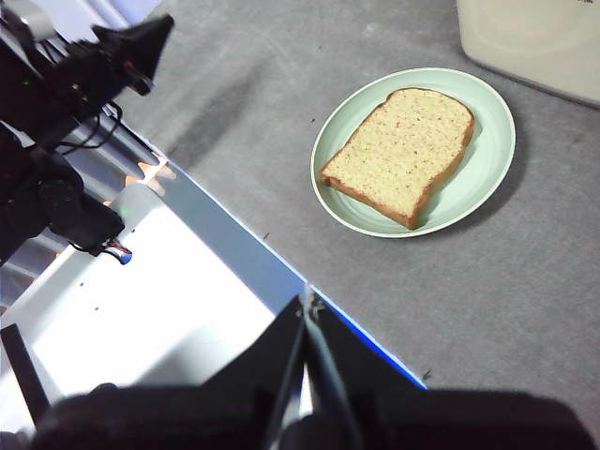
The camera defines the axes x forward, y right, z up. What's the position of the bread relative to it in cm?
(42.0, 9.9, 7.5)
